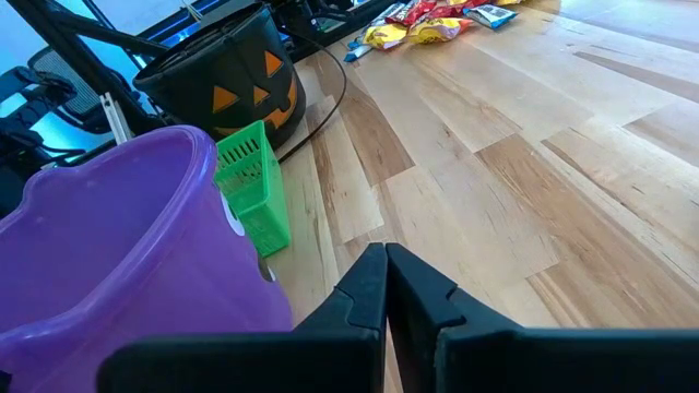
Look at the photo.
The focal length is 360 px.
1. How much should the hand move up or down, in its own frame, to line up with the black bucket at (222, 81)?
1.6 in up.
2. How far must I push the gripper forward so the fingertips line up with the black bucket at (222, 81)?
10.9 in.
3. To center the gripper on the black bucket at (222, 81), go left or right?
Left.
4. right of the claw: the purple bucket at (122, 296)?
No.
